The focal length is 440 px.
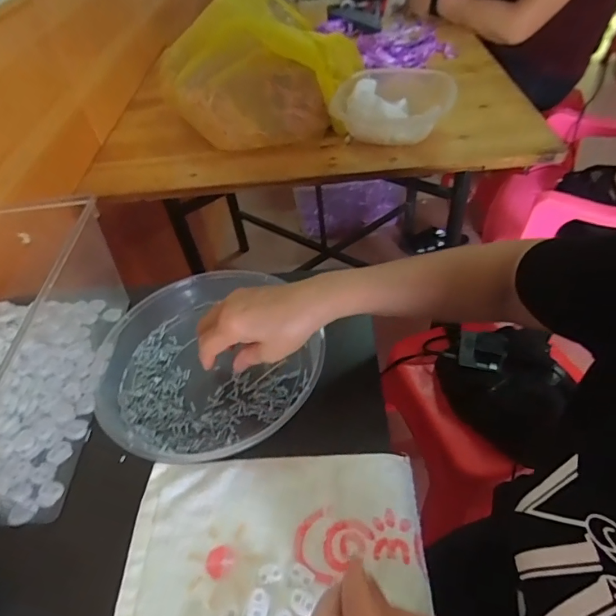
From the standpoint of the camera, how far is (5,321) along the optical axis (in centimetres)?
52.6

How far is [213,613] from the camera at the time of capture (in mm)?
321

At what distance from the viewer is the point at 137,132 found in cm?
101.6

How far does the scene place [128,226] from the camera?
1.346 meters

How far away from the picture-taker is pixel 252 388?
45.5 cm

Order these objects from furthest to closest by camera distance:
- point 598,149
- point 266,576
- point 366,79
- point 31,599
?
1. point 598,149
2. point 366,79
3. point 31,599
4. point 266,576

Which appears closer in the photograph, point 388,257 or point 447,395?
point 447,395

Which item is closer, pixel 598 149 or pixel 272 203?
pixel 598 149

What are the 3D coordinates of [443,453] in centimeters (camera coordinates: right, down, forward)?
(22.0, 23.8, 71.2)

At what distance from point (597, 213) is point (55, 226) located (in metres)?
1.119

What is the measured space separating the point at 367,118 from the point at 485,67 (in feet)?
1.664

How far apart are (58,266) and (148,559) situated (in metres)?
0.263

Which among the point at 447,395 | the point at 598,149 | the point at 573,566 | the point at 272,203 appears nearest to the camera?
the point at 573,566

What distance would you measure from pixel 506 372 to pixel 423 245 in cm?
105.0

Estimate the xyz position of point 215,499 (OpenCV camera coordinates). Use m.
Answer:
(-0.079, 0.164, 0.375)

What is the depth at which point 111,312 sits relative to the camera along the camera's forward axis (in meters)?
0.543

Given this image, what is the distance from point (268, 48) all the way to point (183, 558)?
81.6 cm

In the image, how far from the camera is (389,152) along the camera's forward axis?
30.94 inches

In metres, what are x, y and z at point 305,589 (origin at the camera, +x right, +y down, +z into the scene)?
(-0.002, 0.209, 0.324)

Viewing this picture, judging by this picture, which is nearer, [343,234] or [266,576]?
[266,576]

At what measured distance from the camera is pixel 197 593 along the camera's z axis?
332mm

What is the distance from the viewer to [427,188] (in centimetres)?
105.4

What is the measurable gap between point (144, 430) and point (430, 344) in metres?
0.533
